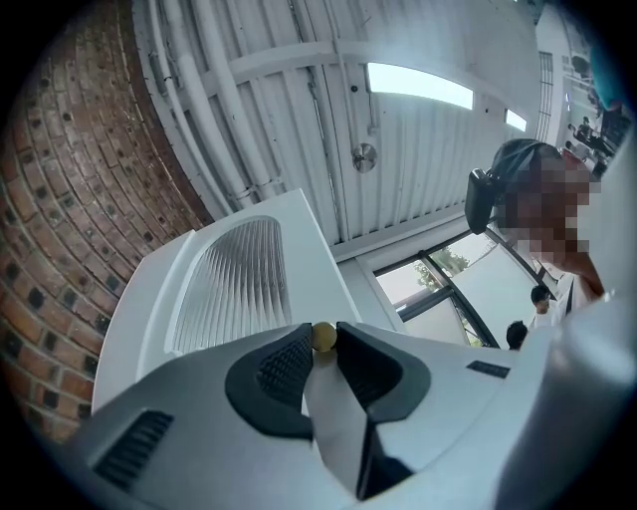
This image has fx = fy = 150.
I'd like the distance from the camera to pixel <387, 315>. Answer in a sentence.
Answer: The scene depth at pixel <387, 315> is 129 centimetres.
Depth reading at pixel <356, 239>? Answer in a sentence.
Answer: The distance from the camera to pixel <356, 239> is 190 centimetres.
Which sits further from the lens, pixel <271, 162> or pixel <239, 166>? Answer in a sentence.
Answer: Of the two, pixel <239, 166> and pixel <271, 162>, the farther is pixel <271, 162>.
Is pixel <355, 129> in front of pixel <430, 152>, as seen from the camera? True or false?
Answer: True
